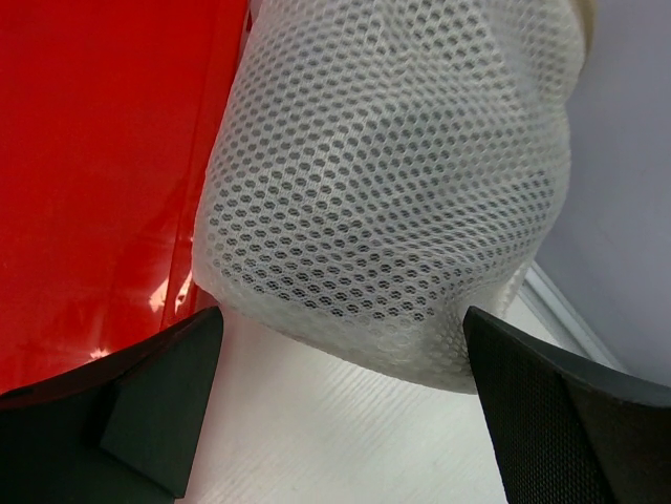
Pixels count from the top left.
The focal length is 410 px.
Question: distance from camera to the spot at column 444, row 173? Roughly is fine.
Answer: 5 inches

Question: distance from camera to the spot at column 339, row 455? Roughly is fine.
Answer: 11 inches

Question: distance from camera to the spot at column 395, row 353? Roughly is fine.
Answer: 5 inches

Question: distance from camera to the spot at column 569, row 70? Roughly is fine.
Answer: 6 inches

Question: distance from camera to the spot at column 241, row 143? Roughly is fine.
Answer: 5 inches

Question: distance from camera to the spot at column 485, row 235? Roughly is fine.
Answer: 5 inches

